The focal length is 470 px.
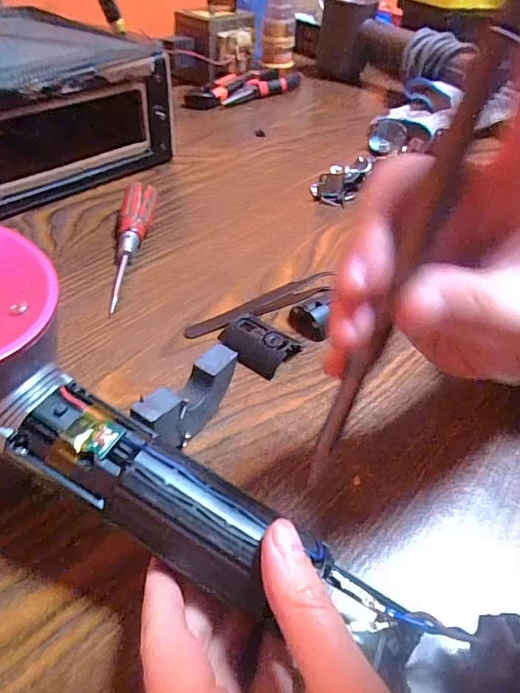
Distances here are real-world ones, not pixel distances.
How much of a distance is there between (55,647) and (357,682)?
11.3cm

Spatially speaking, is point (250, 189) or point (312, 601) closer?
point (312, 601)

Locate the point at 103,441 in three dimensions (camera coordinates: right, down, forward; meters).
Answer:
(-0.054, 0.033, 0.163)

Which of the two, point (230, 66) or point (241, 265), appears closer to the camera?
point (241, 265)

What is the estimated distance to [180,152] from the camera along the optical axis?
0.488 m

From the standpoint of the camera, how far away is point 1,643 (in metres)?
0.171

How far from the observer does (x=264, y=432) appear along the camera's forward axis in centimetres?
24.5

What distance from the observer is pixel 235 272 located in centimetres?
34.6

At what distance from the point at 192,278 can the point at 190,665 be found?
0.253m

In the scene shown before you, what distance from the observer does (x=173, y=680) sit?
123 millimetres

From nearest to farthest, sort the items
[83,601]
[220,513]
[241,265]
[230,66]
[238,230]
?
[220,513], [83,601], [241,265], [238,230], [230,66]

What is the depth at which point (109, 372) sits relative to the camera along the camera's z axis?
0.267 meters

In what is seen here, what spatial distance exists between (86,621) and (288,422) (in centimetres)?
12.6

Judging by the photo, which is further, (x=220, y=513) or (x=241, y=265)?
(x=241, y=265)

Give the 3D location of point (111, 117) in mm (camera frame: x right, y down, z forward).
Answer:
(-134, -206, 422)

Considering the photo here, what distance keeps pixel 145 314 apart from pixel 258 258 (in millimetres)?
103

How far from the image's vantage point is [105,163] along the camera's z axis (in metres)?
0.417

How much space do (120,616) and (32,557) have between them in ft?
0.148

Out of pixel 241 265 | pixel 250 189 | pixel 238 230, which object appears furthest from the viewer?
pixel 250 189

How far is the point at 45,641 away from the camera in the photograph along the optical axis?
0.566 feet

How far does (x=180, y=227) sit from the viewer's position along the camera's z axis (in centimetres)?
38.5

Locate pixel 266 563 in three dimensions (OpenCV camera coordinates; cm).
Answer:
(0.2, 6.6, 14.2)

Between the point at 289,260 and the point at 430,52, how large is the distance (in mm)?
411
